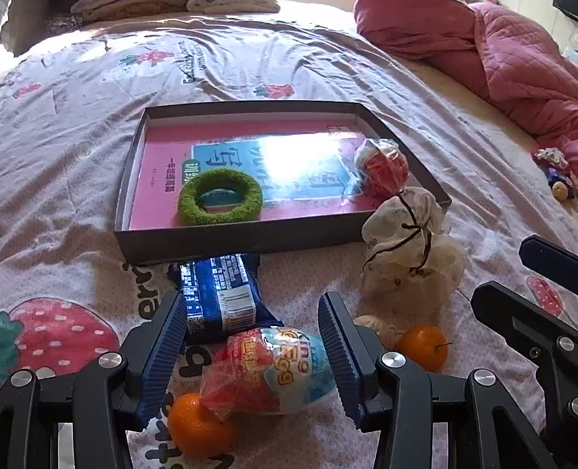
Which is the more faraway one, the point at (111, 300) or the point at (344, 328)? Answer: The point at (111, 300)
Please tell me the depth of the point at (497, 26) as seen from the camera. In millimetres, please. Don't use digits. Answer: Six hundred fifty-five millimetres
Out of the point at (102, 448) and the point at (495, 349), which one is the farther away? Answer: The point at (495, 349)
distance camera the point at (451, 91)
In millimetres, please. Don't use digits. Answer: Six hundred seventy-three millimetres
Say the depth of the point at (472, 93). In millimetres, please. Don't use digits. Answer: Seven hundred thirteen millimetres
